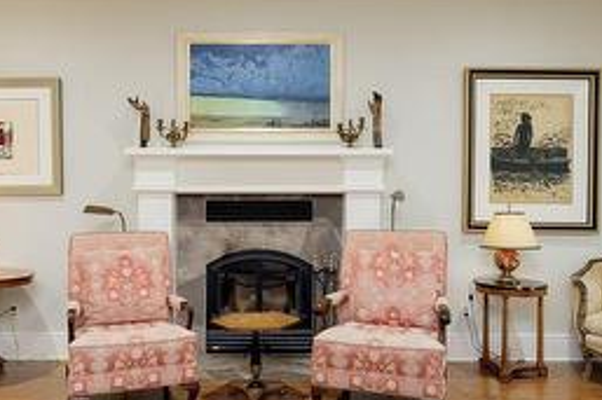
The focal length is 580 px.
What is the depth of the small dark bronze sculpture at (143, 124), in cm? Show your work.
Endpoints: (135, 95), (149, 145)
Real span ≈ 39.2 cm
Span in the image = √((149 - 135)² + (145 - 95)²) = 52 px
Depth = focal length × real span / span in the image = 580 × 39.2 / 52 = 437.2 cm
